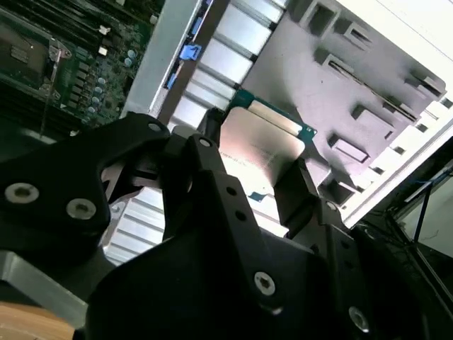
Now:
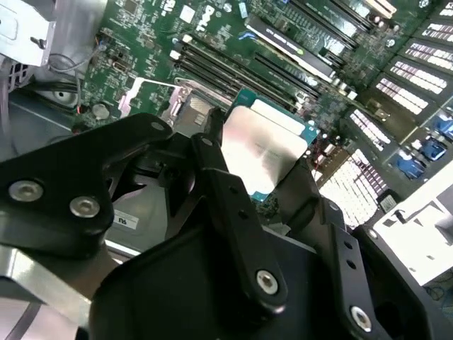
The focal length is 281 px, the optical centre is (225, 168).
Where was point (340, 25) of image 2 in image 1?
out of view
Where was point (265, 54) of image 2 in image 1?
out of view
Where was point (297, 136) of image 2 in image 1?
moved
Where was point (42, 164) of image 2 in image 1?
on the gripper
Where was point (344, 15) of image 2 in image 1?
out of view
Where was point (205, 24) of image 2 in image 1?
out of view
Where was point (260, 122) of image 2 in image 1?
moved
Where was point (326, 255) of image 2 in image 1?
on the gripper
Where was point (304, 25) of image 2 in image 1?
out of view
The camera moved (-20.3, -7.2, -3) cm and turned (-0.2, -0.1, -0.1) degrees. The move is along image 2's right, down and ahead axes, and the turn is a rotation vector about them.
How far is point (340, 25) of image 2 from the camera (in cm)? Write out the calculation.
Match in image 1: out of view, so can't triangulate
Depth by eye ≈ 28.1 cm
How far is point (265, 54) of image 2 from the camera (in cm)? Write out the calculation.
Match in image 1: out of view, so can't triangulate
Depth by eye ≈ 29.8 cm
